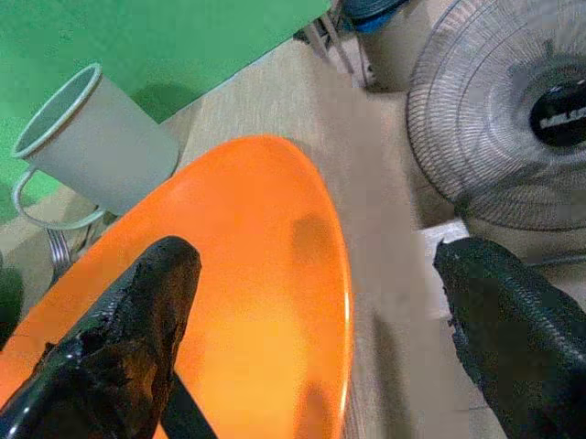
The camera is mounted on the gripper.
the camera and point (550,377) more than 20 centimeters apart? No.
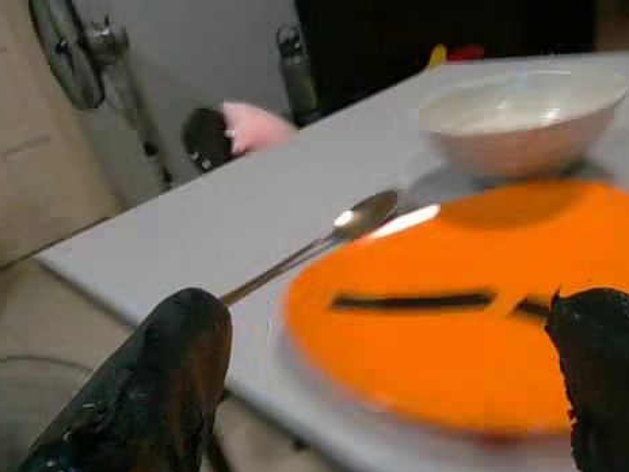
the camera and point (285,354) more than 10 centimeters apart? Yes.
